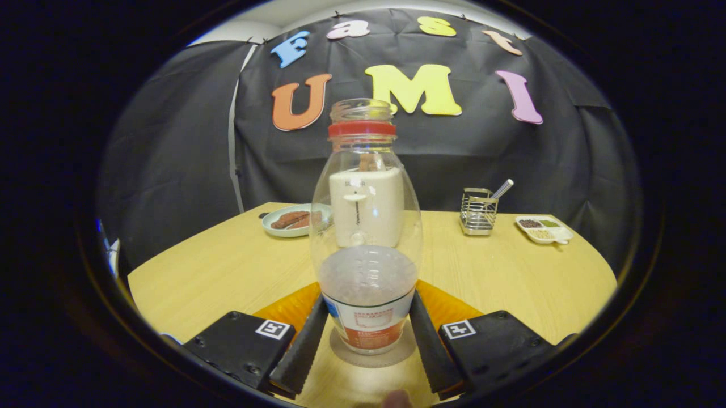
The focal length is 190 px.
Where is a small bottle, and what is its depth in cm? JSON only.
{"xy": [366, 241], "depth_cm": 8.5}
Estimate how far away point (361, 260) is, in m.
0.086
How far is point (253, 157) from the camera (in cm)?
82.6
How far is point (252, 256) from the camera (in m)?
0.321
